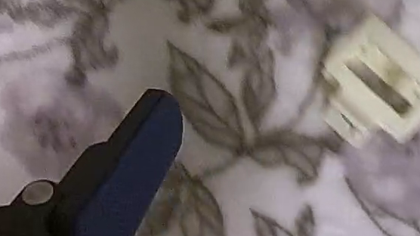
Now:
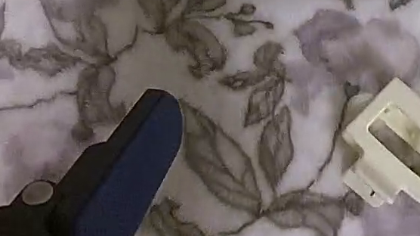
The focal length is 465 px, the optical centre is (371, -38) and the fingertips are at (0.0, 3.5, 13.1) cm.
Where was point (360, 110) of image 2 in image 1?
[340, 49]
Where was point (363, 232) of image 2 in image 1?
[343, 171]
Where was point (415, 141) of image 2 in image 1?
[396, 82]
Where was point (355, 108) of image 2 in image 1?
[335, 49]
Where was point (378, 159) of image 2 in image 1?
[357, 96]
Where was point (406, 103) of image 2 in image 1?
[385, 42]
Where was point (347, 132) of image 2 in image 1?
[327, 70]
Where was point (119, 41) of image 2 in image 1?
out of view
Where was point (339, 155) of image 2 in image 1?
[320, 95]
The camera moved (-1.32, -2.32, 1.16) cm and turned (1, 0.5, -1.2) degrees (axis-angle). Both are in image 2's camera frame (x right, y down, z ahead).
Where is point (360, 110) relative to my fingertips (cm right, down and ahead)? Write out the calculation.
Match in image 1: (340, 49)
Lens distortion: small
Corrected for the turn = (340, 49) rotated by (-1, -0.5, 1.2) degrees = (334, 57)
Disparity in y = 57 - 110 = -53 px
Pixels from centre = 57 - (-38) = 95 px
Depth = (focal length × move down - pixels from centre × move ahead) / disparity = (465 × (-2.32) - 95 × 1.16) / (-53) = (-1078.8 - 110.2) / (-53) = -1189 / (-53) = 22.4 cm
Right of the camera ≈ -0.5 cm
Down from the camera ≈ 7.4 cm
Offset = (right, down, depth) - fingertips = (-0.5, 7.4, 22.4) - (0.0, 3.5, 13.1) = (-0.5, 3.9, 9.3) cm
If I closed now, would that point be between the fingertips? no
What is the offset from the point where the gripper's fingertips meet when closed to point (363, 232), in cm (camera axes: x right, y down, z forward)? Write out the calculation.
Match in image 1: (343, 171)
Lens distortion: too large to triangulate
Depth ≈ 18.9 cm
Right of the camera ≈ -0.3 cm
Down from the camera ≈ 12.5 cm
Offset = (right, down, depth) - fingertips = (-0.3, 12.5, 18.9) - (0.0, 3.5, 13.1) = (-0.3, 9.0, 5.8) cm
If I closed now, would that point be between the fingertips? no
